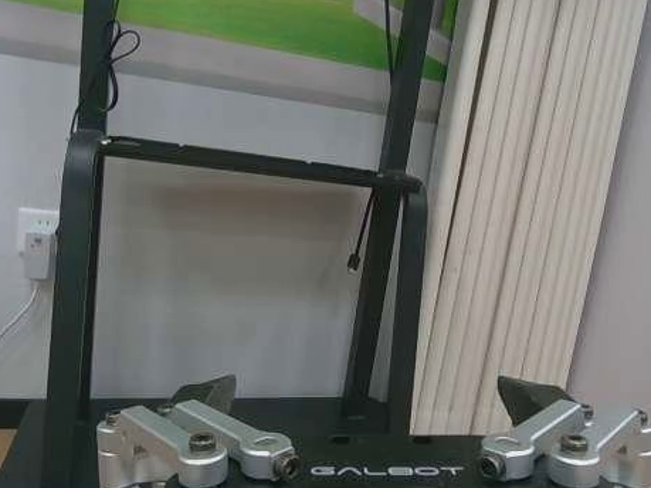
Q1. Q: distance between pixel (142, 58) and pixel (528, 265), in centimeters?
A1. 82.6

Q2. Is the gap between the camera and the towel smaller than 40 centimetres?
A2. not in this picture

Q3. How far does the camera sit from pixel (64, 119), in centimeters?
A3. 98.3

